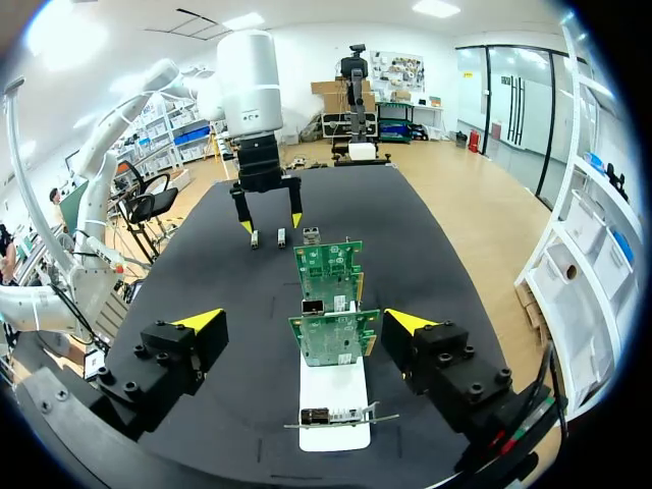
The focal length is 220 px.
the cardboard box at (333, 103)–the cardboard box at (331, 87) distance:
0.288 meters
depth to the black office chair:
1.330 meters
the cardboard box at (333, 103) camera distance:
2.938 meters
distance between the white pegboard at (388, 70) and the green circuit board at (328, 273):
4.350 meters
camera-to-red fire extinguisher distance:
2.964 meters
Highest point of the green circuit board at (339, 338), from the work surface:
0.139 meters
